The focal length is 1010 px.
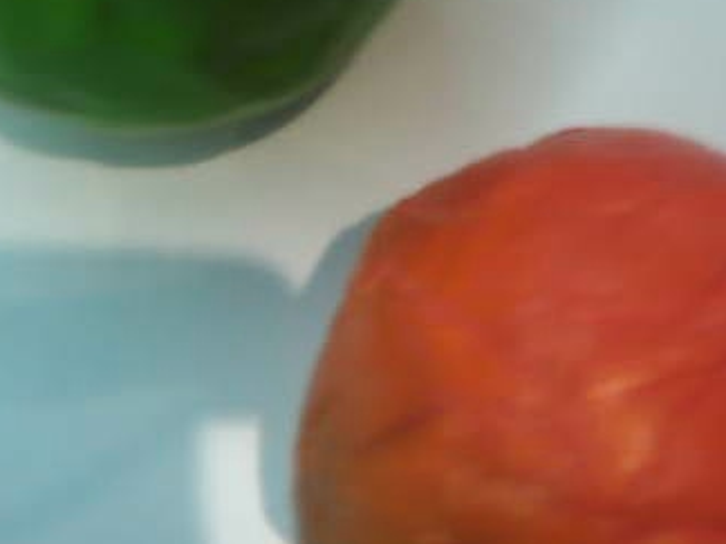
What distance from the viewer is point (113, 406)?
151mm

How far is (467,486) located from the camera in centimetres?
9.3

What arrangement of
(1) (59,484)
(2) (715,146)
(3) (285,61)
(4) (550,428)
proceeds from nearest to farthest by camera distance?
(4) (550,428) → (3) (285,61) → (1) (59,484) → (2) (715,146)

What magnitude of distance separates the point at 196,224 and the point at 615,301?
0.080 metres

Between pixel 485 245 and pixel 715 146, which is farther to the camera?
pixel 715 146

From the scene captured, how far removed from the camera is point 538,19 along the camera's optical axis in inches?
6.82

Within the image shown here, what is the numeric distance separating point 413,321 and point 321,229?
2.47 inches

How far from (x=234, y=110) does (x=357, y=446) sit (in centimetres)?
4.6

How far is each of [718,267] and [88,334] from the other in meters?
0.093

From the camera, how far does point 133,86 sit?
114 mm

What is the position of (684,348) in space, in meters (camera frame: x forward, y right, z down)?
(0.094, 0.030, 0.007)

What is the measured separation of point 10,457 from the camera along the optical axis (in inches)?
5.80

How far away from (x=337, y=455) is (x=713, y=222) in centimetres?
4.5

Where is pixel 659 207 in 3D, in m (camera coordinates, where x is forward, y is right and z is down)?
(0.100, 0.029, -0.006)

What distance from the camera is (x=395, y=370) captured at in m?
0.100

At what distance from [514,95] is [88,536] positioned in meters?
0.096

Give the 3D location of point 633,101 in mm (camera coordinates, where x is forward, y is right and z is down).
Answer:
(173, 46, -29)

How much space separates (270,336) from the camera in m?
0.156

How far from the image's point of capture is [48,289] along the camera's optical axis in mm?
153

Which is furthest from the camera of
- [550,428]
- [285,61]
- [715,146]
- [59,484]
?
[715,146]

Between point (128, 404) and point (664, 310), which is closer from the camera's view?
point (664, 310)

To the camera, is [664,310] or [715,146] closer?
[664,310]

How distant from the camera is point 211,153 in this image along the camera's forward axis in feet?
0.526
